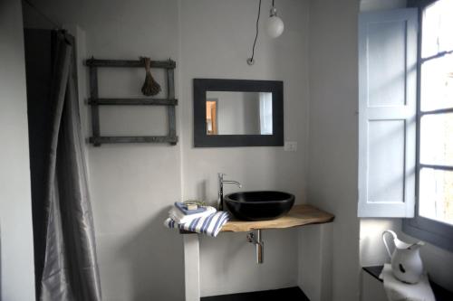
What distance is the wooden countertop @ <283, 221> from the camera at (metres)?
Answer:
1.647 metres or so.
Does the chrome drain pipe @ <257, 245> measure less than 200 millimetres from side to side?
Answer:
yes
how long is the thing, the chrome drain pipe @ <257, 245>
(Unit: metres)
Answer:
Roughly 0.206 metres.
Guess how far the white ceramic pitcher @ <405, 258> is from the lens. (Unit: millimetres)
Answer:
Roughly 1335 millimetres from the viewpoint.
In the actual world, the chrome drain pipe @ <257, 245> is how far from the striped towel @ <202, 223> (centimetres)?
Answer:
Approximately 44.8 centimetres.
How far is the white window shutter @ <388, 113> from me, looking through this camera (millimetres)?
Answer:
Roughly 1469 millimetres from the viewpoint.
